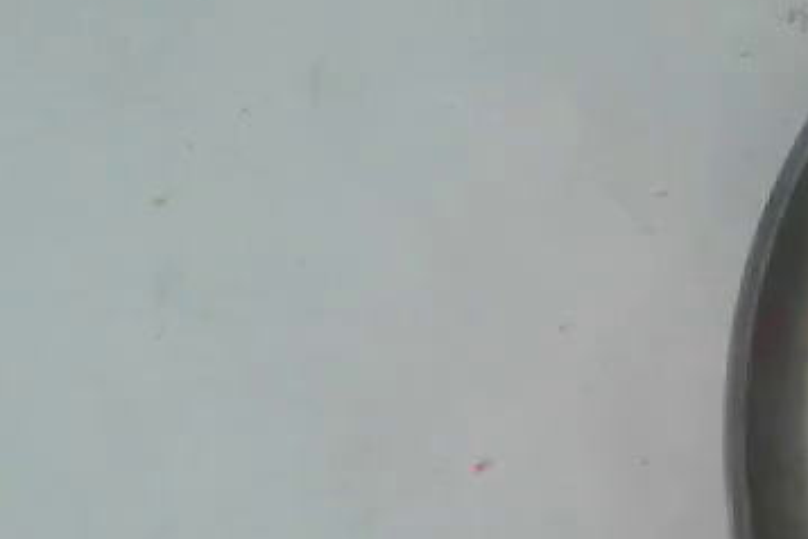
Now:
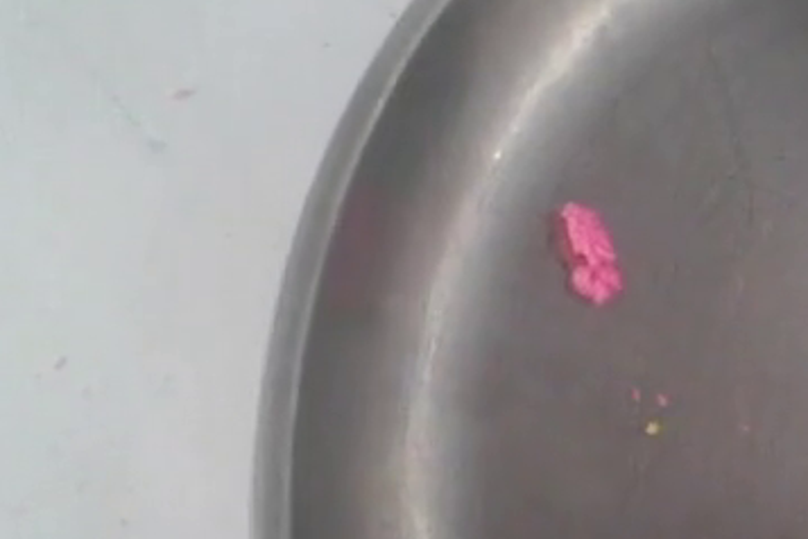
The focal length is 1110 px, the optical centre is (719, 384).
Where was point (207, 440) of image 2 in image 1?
[696, 420]
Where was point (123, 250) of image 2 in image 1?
[644, 306]
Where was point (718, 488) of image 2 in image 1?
out of view
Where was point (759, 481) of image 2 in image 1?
out of view
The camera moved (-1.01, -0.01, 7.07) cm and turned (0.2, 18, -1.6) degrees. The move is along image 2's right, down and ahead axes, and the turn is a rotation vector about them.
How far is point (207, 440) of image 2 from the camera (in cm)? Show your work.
In image 1: (696, 420)
Lens distortion: small
Without the rotation = (696, 420) rotated by (-0.2, -18, 1.6) degrees = (332, 420)
Parallax in x = 332 - 207 = 125 px
Pixels from centre = 332 - 719 = -387 px
Depth = (focal length · move right - pixels from centre · move ahead) / parallax = (1110 · (-1.01) - (-387) · 7.07) / 125 = (-1121.1 - (-2736.09)) / 125 = 1614.99 / 125 = 12.9 cm
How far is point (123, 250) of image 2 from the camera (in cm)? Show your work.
In image 1: (644, 306)
Lens distortion: small
Without the rotation = (644, 306) rotated by (-0.2, -18, 1.6) degrees = (276, 297)
Parallax in x = 276 - 123 = 153 px
Pixels from centre = 276 - 719 = -443 px
Depth = (focal length · move right - pixels from centre · move ahead) / parallax = (1110 · (-1.01) - (-443) · 7.07) / 153 = (-1121.1 - (-3132.01)) / 153 = 2010.91 / 153 = 13.1 cm
